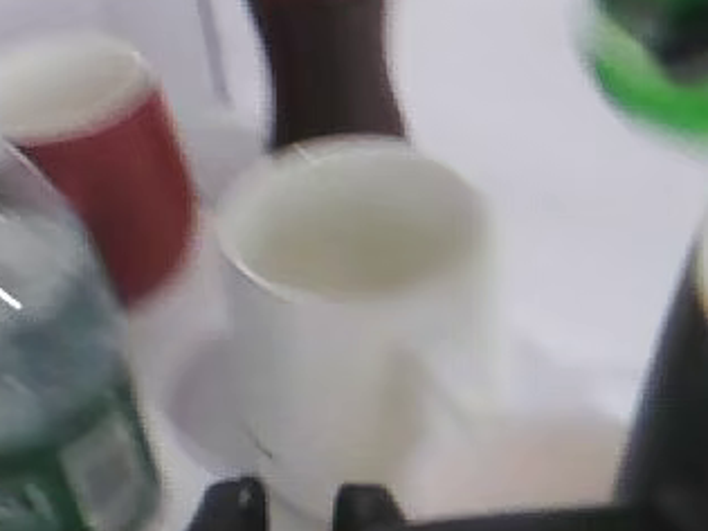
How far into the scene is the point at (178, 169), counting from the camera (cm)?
About 44.6 cm from the camera.

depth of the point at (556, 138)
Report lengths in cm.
That's 51.6 cm.

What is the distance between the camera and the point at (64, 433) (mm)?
The point at (64, 433) sits about 281 mm away.

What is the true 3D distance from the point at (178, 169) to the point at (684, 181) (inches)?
My estimate is 8.4 in.

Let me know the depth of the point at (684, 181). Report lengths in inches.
The camera is 18.9 in from the point at (684, 181).

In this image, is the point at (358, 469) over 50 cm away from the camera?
No.

